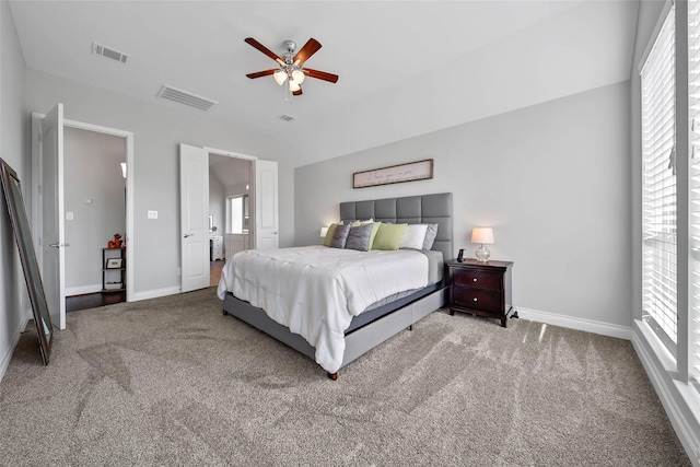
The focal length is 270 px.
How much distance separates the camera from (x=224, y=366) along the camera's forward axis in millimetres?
2023

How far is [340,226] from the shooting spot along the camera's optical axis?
3.88 metres

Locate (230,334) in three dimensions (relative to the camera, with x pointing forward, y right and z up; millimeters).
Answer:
(2625, -1170, -983)

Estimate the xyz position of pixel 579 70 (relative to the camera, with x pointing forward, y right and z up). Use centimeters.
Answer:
(253, 216, 154)

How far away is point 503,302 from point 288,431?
7.82ft

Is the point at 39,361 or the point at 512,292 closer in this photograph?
the point at 39,361

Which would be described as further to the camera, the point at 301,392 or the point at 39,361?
the point at 39,361

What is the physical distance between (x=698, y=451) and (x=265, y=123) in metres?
5.52

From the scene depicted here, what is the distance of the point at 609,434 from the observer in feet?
4.47

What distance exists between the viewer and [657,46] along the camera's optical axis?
1.84m

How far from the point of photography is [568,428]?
55.4 inches

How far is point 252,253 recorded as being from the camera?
296 cm

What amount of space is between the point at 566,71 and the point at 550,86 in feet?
0.57

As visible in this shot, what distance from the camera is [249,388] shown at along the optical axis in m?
1.75

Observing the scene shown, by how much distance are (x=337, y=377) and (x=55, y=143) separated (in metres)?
3.59

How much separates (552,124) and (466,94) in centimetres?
96

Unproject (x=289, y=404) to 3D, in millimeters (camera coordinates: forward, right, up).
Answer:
(1605, -363, -1019)

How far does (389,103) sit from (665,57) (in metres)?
2.53

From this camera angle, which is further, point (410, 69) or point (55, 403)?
point (410, 69)

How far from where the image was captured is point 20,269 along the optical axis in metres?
2.86

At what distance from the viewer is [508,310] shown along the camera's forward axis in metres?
2.96

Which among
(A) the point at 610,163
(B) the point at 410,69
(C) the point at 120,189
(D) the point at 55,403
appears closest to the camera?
(D) the point at 55,403

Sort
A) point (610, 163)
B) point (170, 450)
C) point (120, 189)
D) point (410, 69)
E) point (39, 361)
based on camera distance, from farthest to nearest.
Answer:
point (120, 189) > point (410, 69) > point (610, 163) > point (39, 361) > point (170, 450)
